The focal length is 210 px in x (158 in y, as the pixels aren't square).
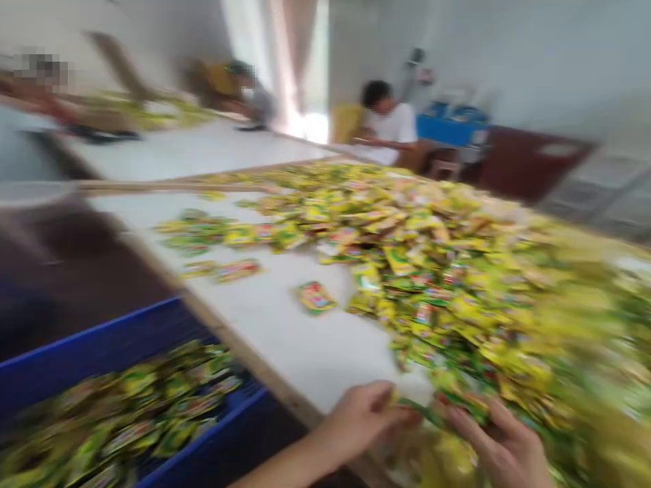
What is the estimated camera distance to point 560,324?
12.39 inches

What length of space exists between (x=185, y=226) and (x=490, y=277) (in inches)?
31.83

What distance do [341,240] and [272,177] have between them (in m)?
0.672

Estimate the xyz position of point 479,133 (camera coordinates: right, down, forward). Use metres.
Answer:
(1.911, -1.872, 2.292)

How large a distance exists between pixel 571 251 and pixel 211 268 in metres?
0.963

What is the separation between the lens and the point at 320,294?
1.648ft

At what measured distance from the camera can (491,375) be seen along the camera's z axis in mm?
323

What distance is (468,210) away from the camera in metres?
0.463

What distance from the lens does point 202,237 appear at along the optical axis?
2.261ft

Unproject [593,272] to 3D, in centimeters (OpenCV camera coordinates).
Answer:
(70.0, 10.3, 42.6)

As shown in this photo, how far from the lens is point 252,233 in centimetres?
64.1

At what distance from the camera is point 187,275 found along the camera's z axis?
1.984ft

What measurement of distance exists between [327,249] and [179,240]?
0.399 m

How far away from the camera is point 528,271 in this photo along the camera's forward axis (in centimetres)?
39.1

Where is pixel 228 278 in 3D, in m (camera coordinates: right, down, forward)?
(-0.214, 0.104, 0.561)

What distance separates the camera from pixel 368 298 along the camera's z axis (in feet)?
1.463
